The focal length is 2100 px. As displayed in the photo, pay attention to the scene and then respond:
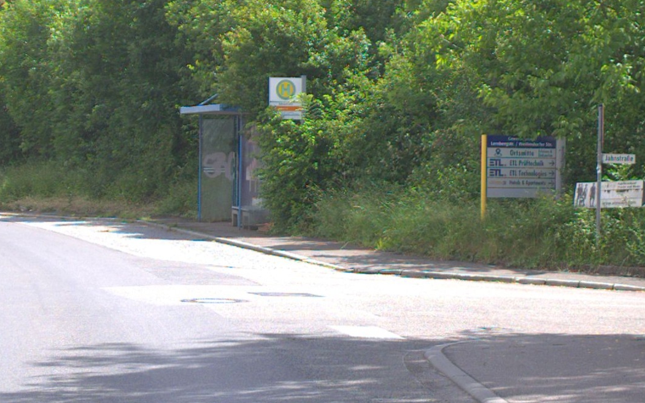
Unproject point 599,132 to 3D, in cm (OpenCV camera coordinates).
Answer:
(468, -116, 3574)

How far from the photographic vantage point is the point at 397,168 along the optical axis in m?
43.1

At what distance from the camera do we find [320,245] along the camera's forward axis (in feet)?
133

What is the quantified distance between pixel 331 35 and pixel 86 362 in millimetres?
30655

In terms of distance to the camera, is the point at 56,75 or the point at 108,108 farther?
the point at 56,75

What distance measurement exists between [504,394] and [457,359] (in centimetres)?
244

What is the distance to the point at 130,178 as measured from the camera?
67.5 metres

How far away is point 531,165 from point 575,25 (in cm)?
262

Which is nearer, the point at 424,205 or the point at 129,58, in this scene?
the point at 424,205

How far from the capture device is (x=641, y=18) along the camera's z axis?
1482 inches

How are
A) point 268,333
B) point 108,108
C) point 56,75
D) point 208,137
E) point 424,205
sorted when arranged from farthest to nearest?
1. point 56,75
2. point 108,108
3. point 208,137
4. point 424,205
5. point 268,333

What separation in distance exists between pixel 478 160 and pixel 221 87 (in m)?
13.7

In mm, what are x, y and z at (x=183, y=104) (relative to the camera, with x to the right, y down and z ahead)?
(-4059, -2825, 61501)

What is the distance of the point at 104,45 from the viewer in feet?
206

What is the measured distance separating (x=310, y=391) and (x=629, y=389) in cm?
208

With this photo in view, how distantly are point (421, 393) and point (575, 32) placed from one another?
78.9 ft

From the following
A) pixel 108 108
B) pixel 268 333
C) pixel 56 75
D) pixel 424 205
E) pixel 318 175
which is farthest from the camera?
pixel 56 75

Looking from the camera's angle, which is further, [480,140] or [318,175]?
[318,175]

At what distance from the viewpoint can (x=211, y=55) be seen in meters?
61.0

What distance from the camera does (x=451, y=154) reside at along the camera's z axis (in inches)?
1686

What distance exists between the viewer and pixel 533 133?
3712 centimetres

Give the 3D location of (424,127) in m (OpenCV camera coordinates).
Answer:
(2.09, -1.48, 42.88)

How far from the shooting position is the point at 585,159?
119 ft
